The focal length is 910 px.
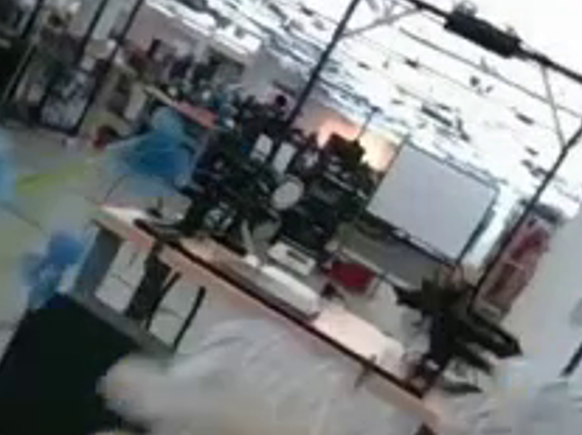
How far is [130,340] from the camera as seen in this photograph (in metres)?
2.607

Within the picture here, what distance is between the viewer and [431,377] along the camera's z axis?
285.8cm

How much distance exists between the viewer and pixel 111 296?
307.9cm

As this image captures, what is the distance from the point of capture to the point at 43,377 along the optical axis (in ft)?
8.854
